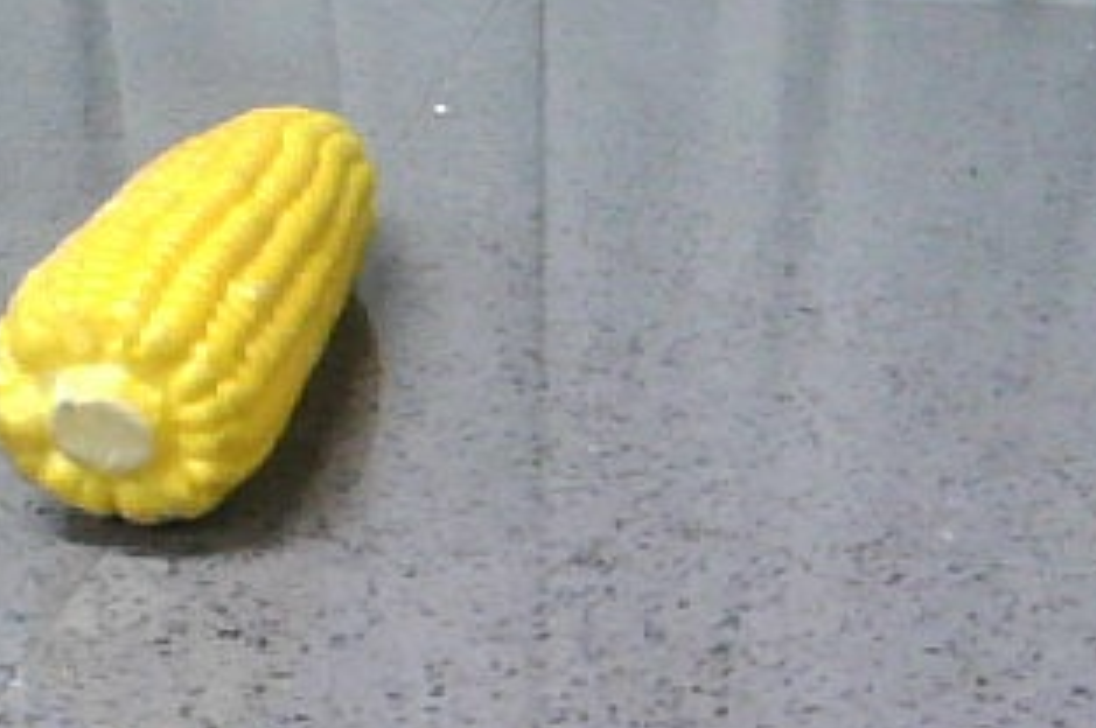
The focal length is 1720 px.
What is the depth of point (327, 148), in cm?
38.2
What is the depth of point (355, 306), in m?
0.41
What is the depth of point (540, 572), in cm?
30.3
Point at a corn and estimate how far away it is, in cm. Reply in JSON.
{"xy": [155, 348], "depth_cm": 28.5}
